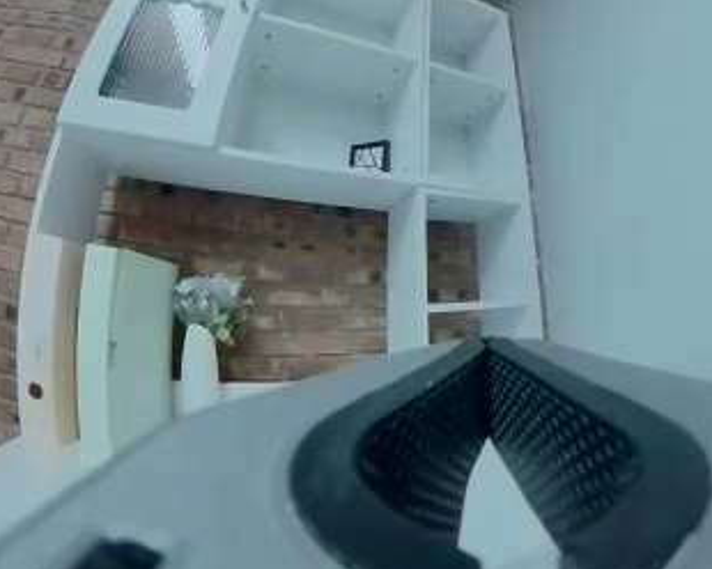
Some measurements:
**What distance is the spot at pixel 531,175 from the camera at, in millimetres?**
The spot at pixel 531,175 sits about 1140 millimetres away.

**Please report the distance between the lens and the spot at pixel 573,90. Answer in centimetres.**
88.5 centimetres, roughly.

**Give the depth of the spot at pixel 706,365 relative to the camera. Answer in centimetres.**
57.4 centimetres or so.

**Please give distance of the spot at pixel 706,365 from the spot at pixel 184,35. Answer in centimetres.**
approx 134.5 centimetres

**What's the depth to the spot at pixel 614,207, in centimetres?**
Looks like 79.5 centimetres.

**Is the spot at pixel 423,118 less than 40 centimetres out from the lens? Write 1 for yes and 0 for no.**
0

